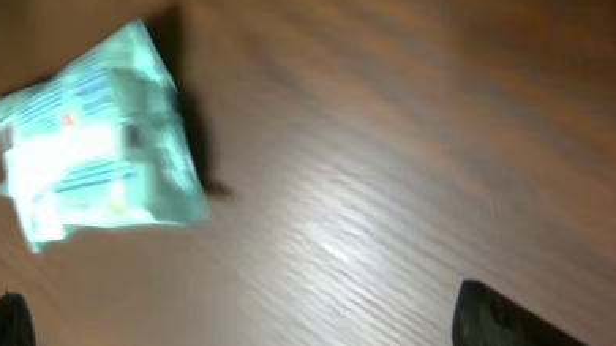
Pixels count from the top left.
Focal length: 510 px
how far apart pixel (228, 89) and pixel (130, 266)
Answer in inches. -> approx. 4.2 inches
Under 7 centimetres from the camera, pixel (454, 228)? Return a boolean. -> false
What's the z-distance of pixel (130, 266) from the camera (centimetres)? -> approx. 24.3 centimetres
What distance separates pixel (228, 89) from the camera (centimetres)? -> approx. 19.6 centimetres
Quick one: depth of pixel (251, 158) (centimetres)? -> approx. 19.8 centimetres
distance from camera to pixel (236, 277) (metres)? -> approx. 0.215 metres
